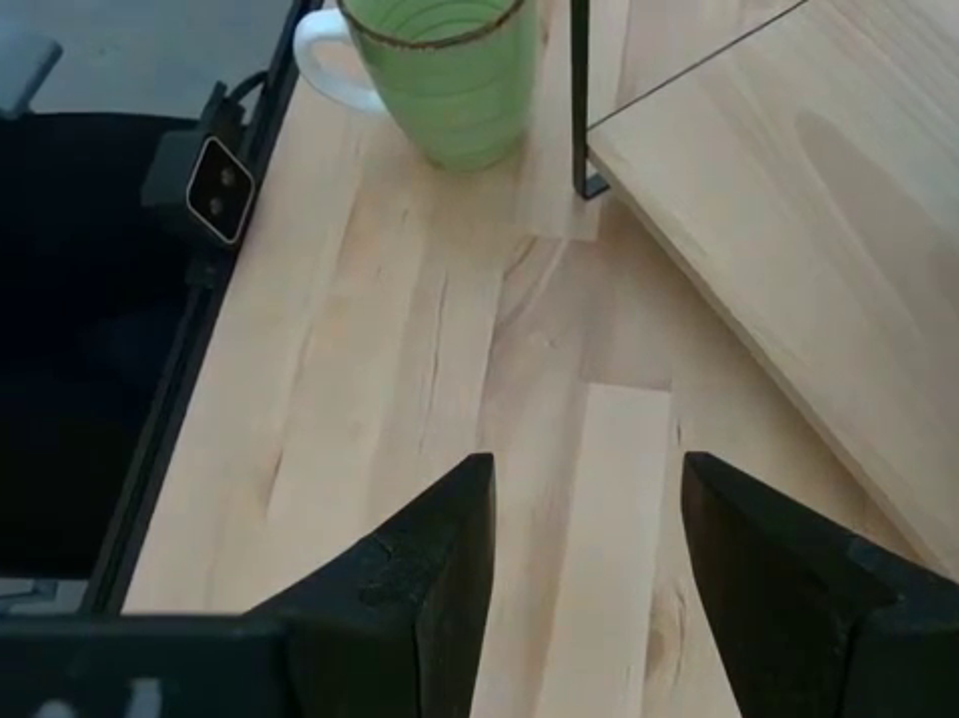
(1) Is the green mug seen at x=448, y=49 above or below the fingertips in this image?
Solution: above
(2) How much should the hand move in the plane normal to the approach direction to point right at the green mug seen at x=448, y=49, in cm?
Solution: 4.7 cm to the left, 8.4 cm up
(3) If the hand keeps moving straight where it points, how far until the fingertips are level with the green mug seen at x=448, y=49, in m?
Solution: about 0.204 m
